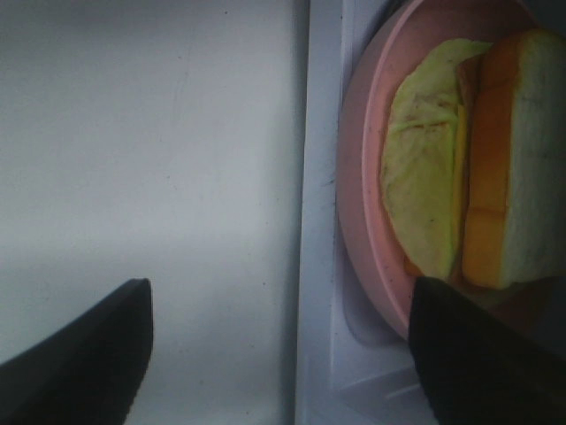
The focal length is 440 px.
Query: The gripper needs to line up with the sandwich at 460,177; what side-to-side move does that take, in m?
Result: 0.097 m to the right
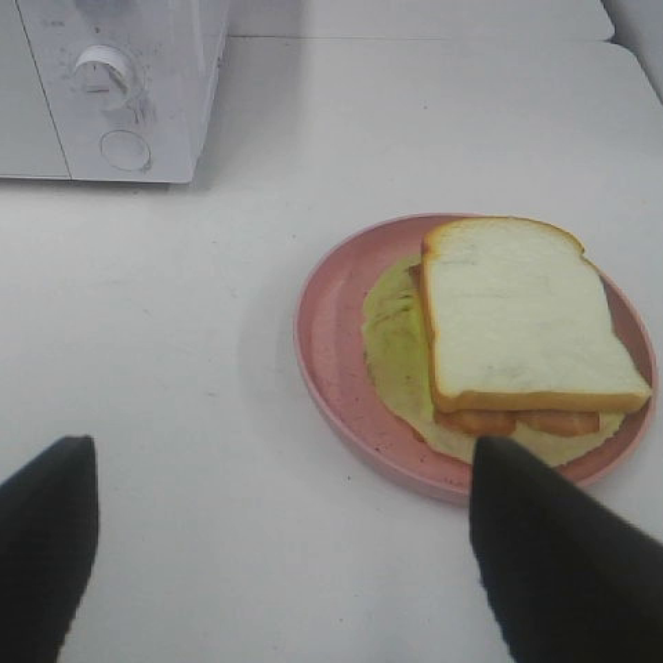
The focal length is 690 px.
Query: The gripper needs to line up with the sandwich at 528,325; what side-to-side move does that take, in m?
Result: 0.140 m to the right
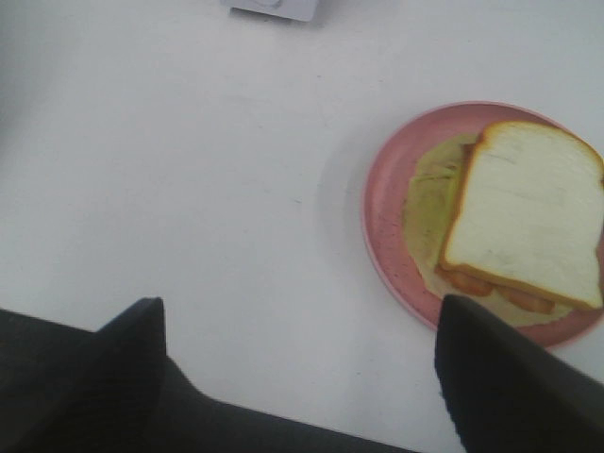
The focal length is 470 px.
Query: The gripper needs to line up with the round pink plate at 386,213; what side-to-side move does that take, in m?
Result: 0.077 m to the right
